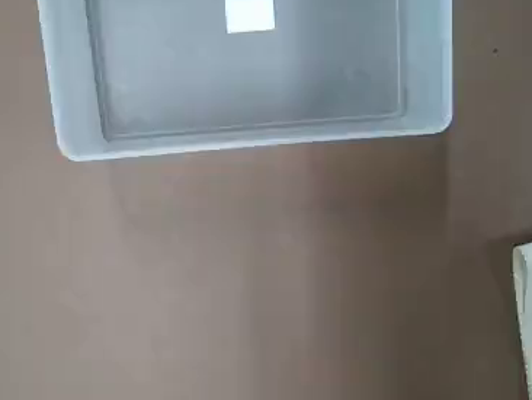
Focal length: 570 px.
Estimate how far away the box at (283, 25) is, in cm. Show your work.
Physical size ≈ 32.8 cm
Opposite edges: (40, 27), (450, 24)
Apparent size = √((450 - 40)² + (27 - 24)²) = 410 px
Depth = focal length · physical size / apparent size = 570 · 32.8 / 410 = 45.6 cm
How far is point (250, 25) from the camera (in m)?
0.537
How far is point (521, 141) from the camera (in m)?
0.561
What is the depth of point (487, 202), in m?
0.574
